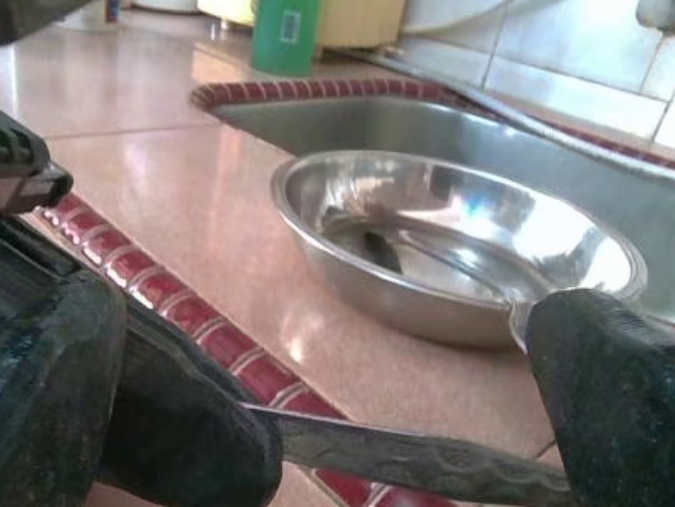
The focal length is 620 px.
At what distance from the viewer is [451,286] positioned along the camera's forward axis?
26.3 cm

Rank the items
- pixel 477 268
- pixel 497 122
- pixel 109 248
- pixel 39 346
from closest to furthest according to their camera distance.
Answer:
pixel 39 346 → pixel 109 248 → pixel 477 268 → pixel 497 122

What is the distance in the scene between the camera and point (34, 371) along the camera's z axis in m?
0.06

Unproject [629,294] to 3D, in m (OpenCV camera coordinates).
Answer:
(0.097, 0.014, 0.217)

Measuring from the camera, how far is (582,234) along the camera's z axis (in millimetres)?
273

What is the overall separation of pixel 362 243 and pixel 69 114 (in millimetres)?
222

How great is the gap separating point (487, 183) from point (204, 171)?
14.5 centimetres

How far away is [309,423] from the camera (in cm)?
11.9

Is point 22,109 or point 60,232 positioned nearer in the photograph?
point 60,232

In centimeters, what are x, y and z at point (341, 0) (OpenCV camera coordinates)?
(0.3, -26.0, 65.4)

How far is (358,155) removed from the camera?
30.7 cm

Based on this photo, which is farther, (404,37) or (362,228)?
(404,37)

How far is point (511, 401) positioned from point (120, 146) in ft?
0.82

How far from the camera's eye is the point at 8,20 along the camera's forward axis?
10.4 centimetres

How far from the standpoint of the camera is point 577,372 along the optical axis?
8.7cm

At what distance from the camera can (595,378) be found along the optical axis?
8.3cm

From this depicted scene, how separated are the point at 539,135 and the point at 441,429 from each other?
1.565ft

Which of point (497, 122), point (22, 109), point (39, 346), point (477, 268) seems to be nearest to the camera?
point (39, 346)

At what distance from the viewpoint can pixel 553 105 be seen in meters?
0.68

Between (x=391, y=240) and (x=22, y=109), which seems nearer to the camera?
(x=391, y=240)

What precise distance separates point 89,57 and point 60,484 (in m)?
0.53

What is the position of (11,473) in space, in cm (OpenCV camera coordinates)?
(-3.2, 2.2, 5.7)

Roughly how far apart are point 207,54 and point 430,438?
579 millimetres
